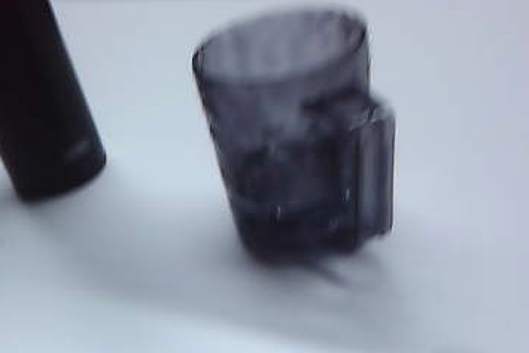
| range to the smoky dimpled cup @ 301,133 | 0.282 meters |
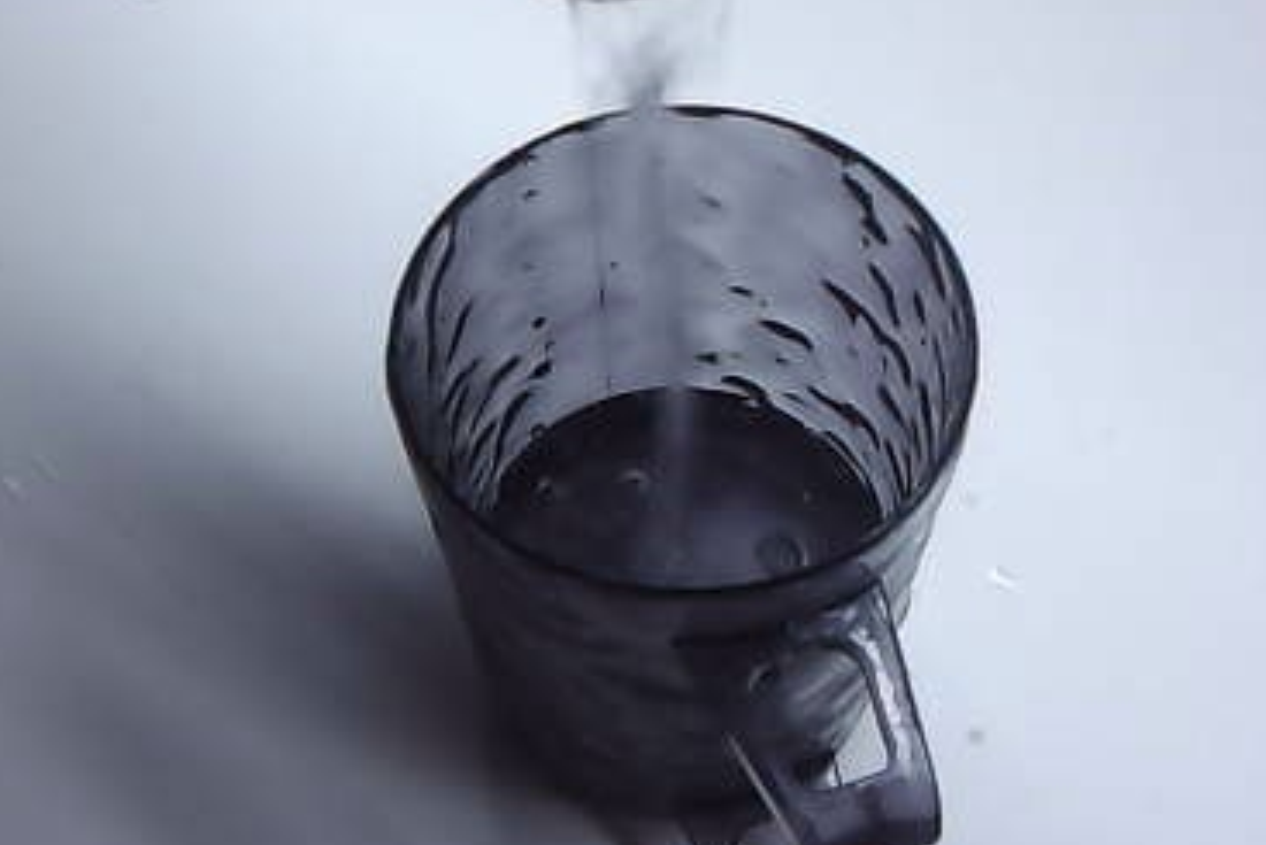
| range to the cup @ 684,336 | 0.268 meters |
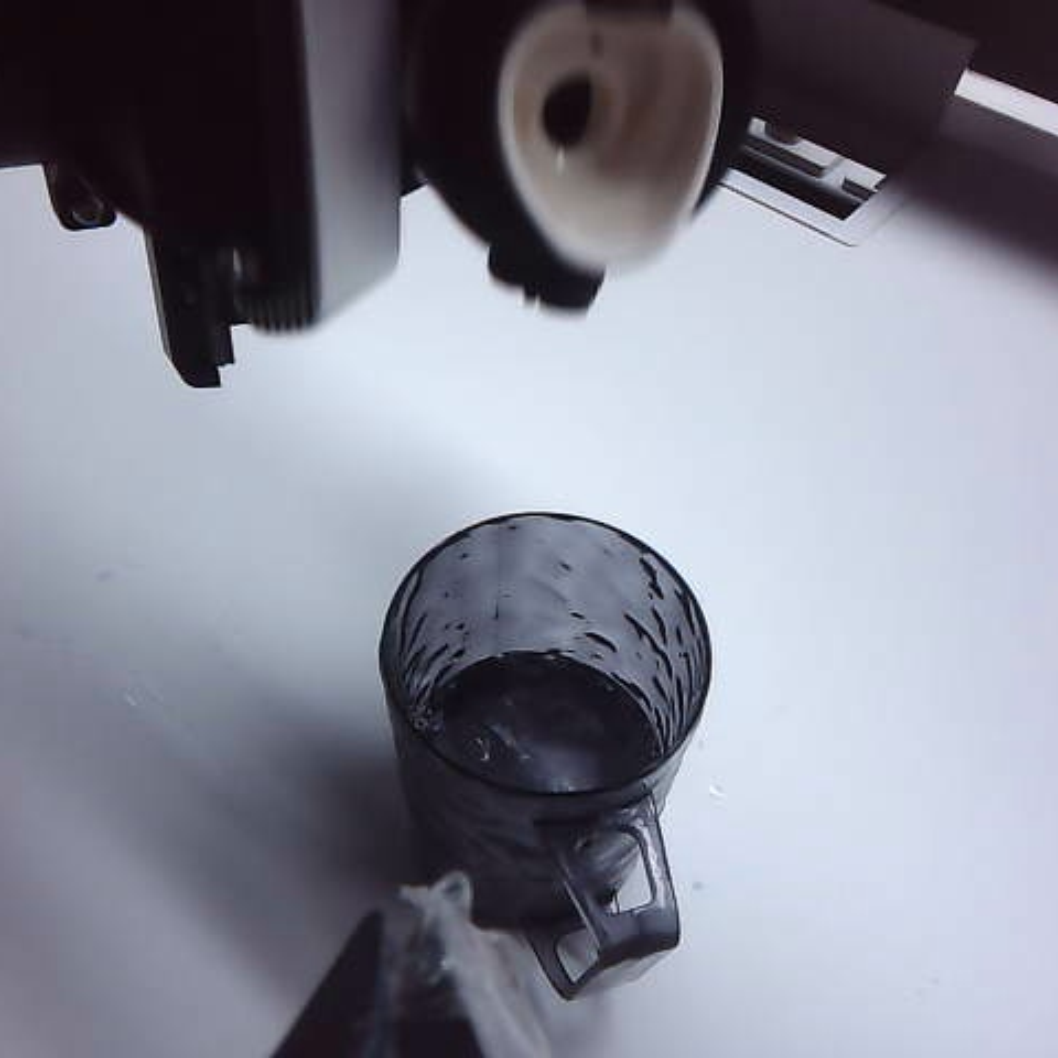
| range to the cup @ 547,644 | 0.297 meters |
